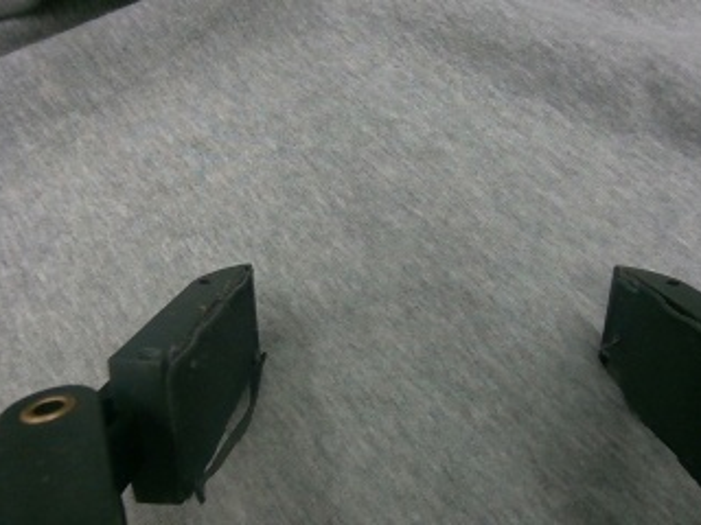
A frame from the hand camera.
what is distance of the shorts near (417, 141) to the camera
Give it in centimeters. approx. 12.9 cm
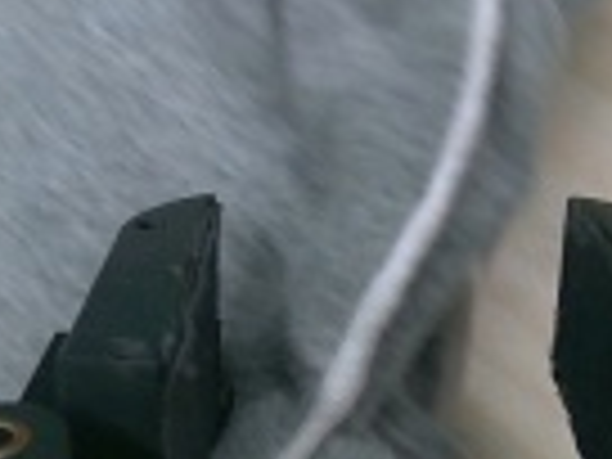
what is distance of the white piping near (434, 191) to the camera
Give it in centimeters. approx. 9.2 cm
